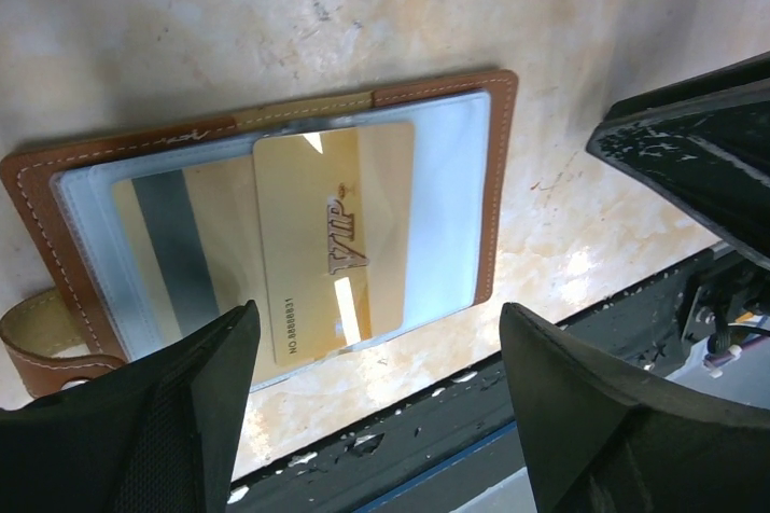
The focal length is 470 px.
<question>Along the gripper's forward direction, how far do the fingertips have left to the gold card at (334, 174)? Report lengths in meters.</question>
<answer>approximately 0.033 m</answer>
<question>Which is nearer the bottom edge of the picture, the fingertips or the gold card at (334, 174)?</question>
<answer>the fingertips</answer>
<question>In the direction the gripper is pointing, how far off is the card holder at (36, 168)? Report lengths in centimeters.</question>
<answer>approximately 0.8 cm</answer>
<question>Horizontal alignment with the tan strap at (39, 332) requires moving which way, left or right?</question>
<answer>left</answer>
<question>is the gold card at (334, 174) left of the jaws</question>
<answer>yep</answer>
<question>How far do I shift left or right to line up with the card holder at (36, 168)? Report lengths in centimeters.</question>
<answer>left 8.4 cm</answer>
